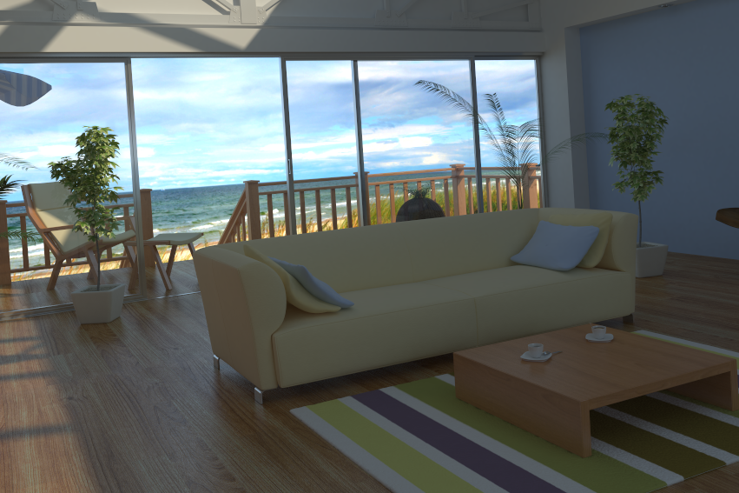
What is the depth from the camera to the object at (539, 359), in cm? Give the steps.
Opposite edges: (520, 356), (552, 356)
Real size across the view ≈ 13.2 cm
Size in pixels = 552 - 520 = 32 px
Focal length ≈ 770 px
Depth = focal length * real size / size in pixels = 770 * 13.2 / 32 = 317.6 cm
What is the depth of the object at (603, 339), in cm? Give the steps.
Opposite edges: (585, 337), (613, 338)
Real size across the view ≈ 12.7 cm
Size in pixels = sqrt((613 - 585)^2 + (338 - 337)^2) = 28 px
Depth = focal length * real size / size in pixels = 770 * 12.7 / 28 = 349.2 cm
